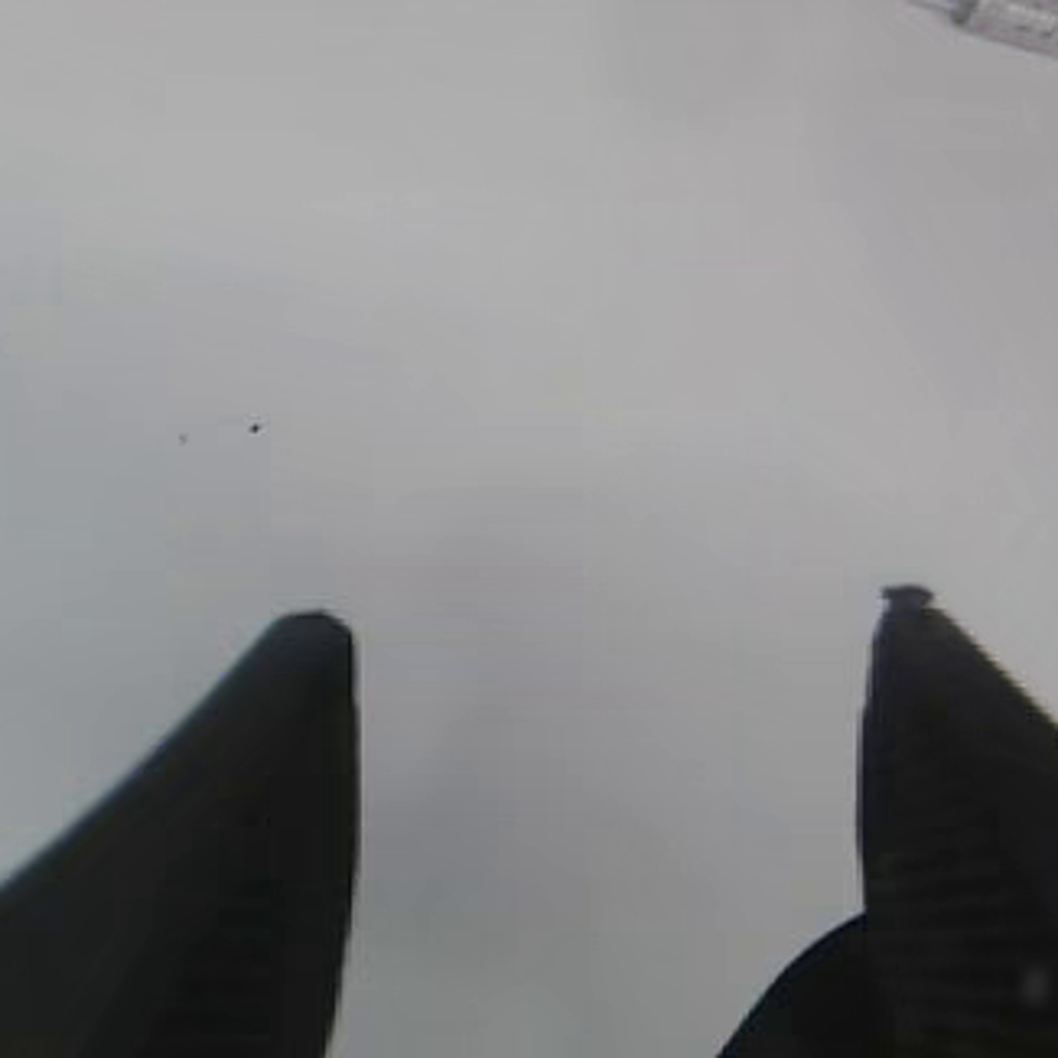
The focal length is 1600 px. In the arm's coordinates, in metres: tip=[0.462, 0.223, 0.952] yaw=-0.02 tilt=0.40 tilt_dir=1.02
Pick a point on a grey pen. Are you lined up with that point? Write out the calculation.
Grey pen: pixel (1027, 8)
Going straight down, the gripper lands at: (389, 450)
Offset right in the picture ≈ 0.124 m
Offset up in the picture ≈ 0.087 m
Picture right, in the arm's axes = (cos(yaw), sin(yaw)) = (cos(-0.02), sin(-0.02)) = (1.000, -0.020)
Picture up, in the arm's axes = (-sin(yaw), cos(yaw)) = (0.020, 1.000)
Move = offset right × picture right + offset up × picture up = 0.124 × (1.000, -0.020) + 0.087 × (0.020, 1.000) = (0.126, 0.085) m
Target = tip + move = (0.462, 0.223) + (0.126, 0.085) = (0.588, 0.308) m
Distance to move = √(0.126² + 0.085²) = 0.152 m
Lined up (within 0.02 m)? 0.152 ≥ 0.02, so no
